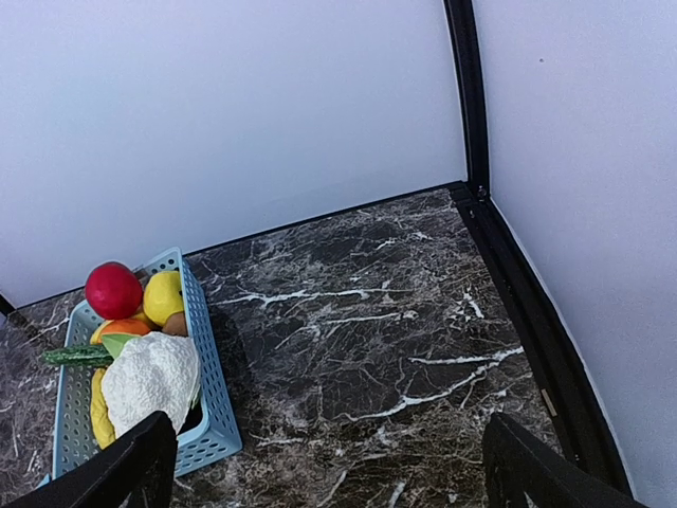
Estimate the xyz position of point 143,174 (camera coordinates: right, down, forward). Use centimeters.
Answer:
(-30.4, -13.3, 53.3)

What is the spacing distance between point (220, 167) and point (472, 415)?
1.567ft

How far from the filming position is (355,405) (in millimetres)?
332

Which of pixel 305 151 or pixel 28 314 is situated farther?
pixel 28 314

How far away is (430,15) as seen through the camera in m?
0.40

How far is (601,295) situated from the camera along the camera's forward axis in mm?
259

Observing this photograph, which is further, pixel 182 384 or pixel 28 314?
pixel 28 314

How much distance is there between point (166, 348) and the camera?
28.3cm

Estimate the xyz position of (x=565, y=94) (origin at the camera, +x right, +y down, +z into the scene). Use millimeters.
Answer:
(205, -138, 246)

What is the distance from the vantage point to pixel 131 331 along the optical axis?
40.7 centimetres

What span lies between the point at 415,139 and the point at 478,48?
170 mm

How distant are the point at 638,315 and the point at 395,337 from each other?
242mm

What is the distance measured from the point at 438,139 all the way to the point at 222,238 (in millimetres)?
400

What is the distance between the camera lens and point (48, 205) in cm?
55.4

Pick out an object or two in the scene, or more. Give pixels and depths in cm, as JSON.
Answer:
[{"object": "lumpy white toy cauliflower", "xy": [153, 381], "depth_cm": 25.8}]

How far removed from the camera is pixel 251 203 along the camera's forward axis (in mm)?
583

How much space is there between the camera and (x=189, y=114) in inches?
18.76

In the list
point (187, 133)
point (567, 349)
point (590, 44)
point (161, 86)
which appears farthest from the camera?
point (187, 133)
